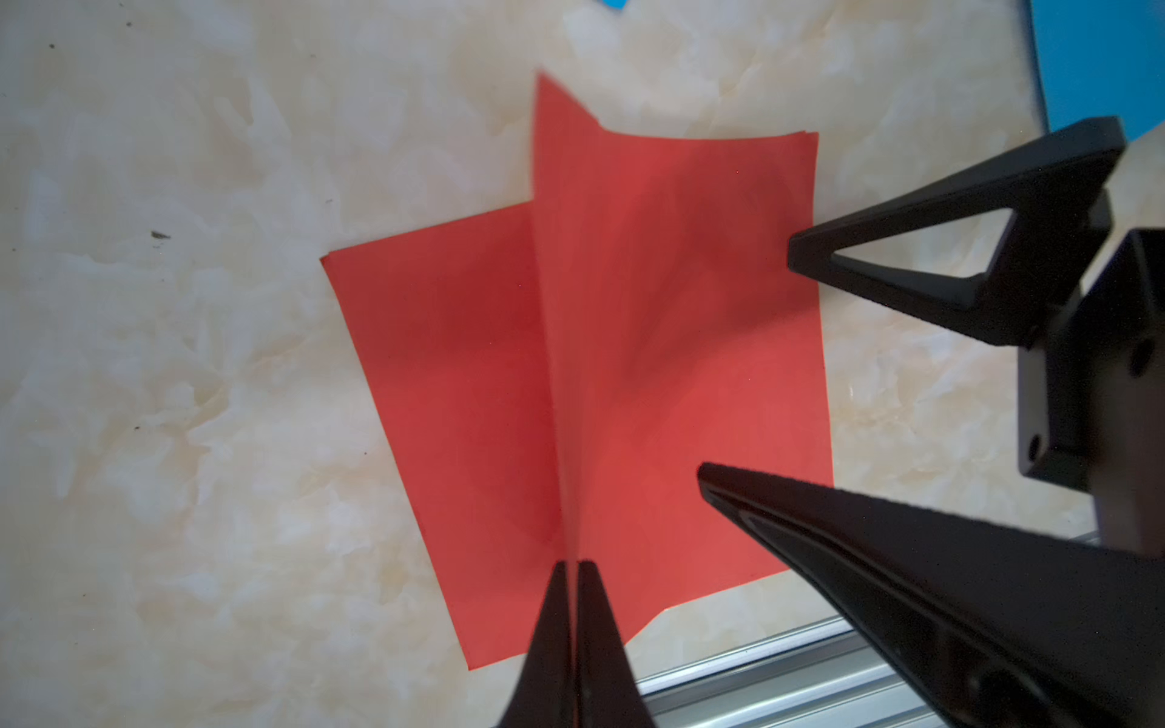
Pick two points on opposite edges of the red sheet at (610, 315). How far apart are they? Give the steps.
Actual size: about 22.2 cm
Opposite edges: (536, 107), (710, 593)
Size in pixels = sqrt((710 - 536)^2 + (593 - 107)^2) = 516 px
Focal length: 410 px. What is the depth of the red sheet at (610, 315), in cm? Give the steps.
Depth = focal length * actual size / size in pixels = 410 * 22.2 / 516 = 17.6 cm
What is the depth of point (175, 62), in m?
0.138
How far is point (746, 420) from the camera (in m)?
0.187
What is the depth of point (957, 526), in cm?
6.9
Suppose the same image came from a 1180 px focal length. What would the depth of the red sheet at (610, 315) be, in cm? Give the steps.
Depth = focal length * actual size / size in pixels = 1180 * 22.2 / 516 = 50.8 cm
